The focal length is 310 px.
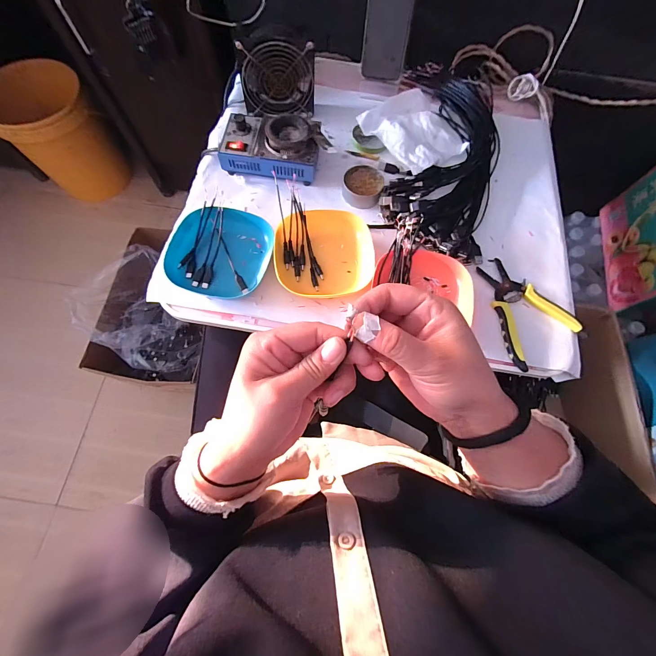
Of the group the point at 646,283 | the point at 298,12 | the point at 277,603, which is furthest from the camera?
the point at 646,283

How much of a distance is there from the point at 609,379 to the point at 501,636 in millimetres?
662

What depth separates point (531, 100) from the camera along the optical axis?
583mm

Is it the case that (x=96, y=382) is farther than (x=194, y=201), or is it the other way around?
(x=96, y=382)

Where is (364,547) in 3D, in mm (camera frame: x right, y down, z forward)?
(25, 154, 219)

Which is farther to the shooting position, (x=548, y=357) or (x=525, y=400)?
(x=525, y=400)

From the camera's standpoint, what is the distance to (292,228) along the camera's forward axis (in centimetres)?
45.9

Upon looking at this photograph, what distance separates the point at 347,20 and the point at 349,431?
0.748 meters

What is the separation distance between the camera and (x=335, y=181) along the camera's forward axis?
20.57 inches

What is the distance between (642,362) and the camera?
605mm

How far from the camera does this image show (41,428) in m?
0.873

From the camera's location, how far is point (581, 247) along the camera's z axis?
33.16 inches

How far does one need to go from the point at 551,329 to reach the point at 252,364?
435 mm

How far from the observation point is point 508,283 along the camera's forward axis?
454 millimetres

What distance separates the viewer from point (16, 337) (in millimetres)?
933

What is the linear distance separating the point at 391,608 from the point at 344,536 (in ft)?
0.166

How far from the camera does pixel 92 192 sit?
1059 millimetres

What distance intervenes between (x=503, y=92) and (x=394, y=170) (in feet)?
0.930

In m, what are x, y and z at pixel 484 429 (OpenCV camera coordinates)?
(0.112, 0.073, 0.224)

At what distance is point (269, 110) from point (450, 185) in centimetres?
34.1

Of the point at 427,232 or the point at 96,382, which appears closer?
the point at 427,232

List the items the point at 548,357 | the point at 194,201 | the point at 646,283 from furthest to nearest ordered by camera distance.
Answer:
the point at 646,283 > the point at 194,201 > the point at 548,357

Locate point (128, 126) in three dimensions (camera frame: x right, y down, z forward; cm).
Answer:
(-55.6, -56.2, 87.1)
